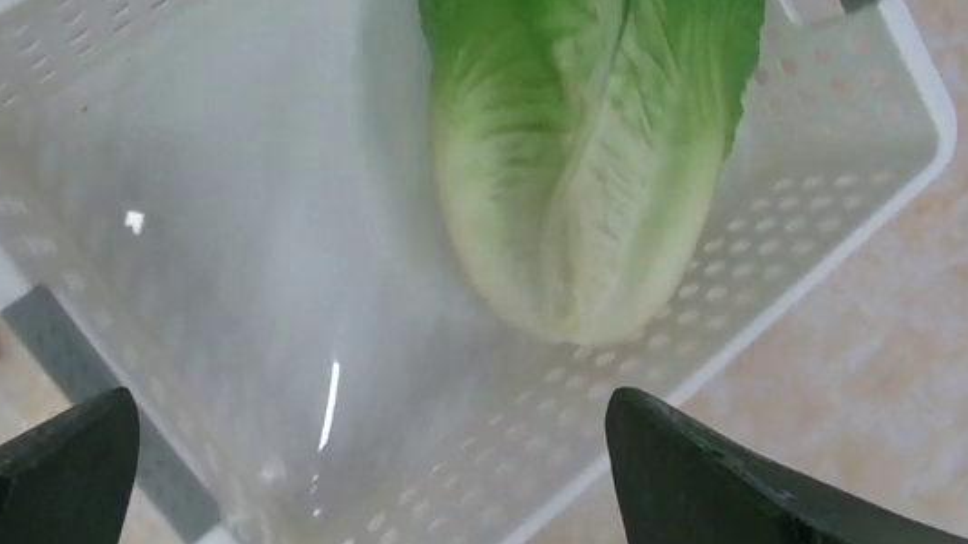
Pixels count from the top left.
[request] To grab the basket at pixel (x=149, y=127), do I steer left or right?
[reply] That's left.
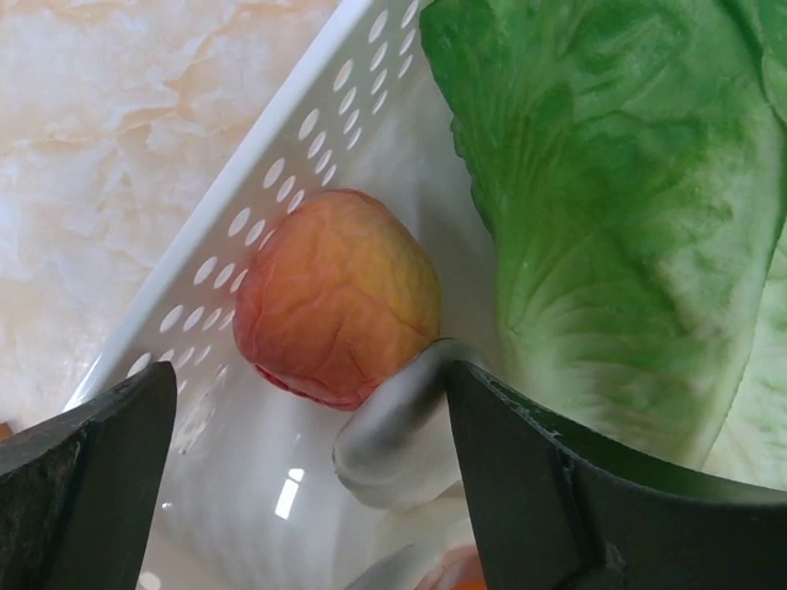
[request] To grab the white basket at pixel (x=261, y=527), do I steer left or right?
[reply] That's left.
